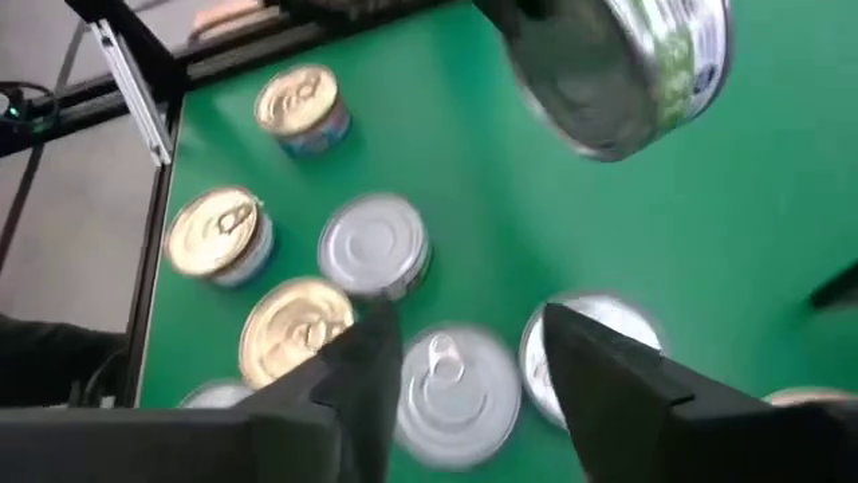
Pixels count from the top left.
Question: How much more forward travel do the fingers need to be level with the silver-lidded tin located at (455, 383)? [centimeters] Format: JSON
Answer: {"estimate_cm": 13.1}

